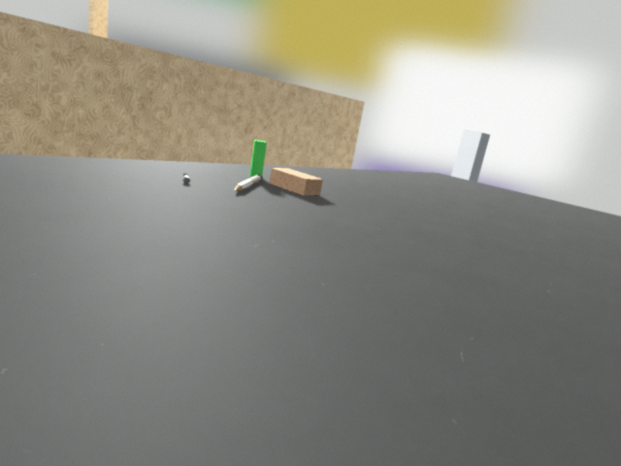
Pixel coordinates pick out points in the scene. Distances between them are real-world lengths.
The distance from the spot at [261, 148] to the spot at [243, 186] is 12.1 centimeters.
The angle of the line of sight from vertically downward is 74°.
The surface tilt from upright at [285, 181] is 0°.
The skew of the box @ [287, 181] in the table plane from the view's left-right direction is 45°.
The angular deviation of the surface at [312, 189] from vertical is 1°.
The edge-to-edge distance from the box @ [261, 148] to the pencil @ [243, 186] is 1.8 centimeters.
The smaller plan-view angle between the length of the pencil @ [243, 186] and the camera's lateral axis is 83°.
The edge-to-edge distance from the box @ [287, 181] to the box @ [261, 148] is 3.2 centimeters.
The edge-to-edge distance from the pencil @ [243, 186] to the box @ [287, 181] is 1.1 centimeters.
